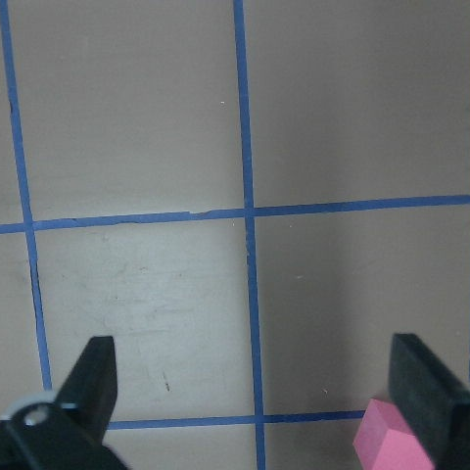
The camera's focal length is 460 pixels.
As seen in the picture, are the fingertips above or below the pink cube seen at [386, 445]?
above

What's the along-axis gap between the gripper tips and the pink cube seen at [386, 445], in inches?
approximately 10.1 inches

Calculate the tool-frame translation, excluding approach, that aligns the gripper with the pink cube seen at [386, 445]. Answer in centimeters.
right: 14.8 centimeters and down: 22.7 centimeters

